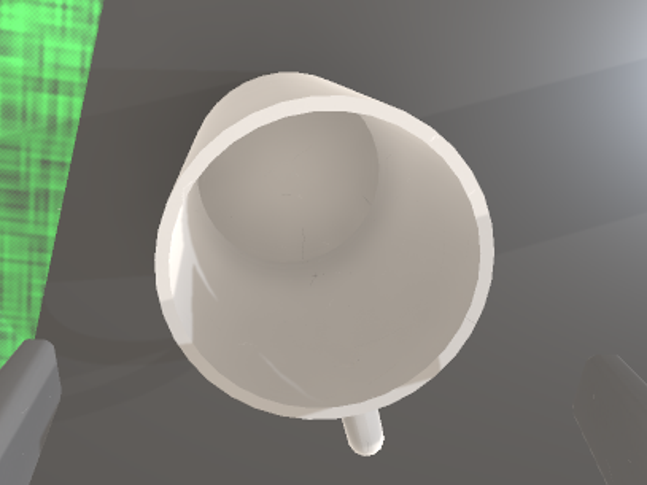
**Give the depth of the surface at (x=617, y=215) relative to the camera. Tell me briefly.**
The surface at (x=617, y=215) is at a depth of 27.8 cm.

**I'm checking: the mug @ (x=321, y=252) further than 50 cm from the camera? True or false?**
false

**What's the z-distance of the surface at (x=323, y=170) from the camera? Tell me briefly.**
In camera coordinates, the surface at (x=323, y=170) has a depth of 25.5 cm.

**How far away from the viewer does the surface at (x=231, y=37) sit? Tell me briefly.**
The camera sees the surface at (x=231, y=37) at a depth of 24.1 cm.

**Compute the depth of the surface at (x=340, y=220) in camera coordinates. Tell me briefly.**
Along the camera's viewing axis, the surface at (x=340, y=220) is 26.1 cm out.

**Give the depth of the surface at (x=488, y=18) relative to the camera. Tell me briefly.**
The surface at (x=488, y=18) is at a depth of 25.1 cm.

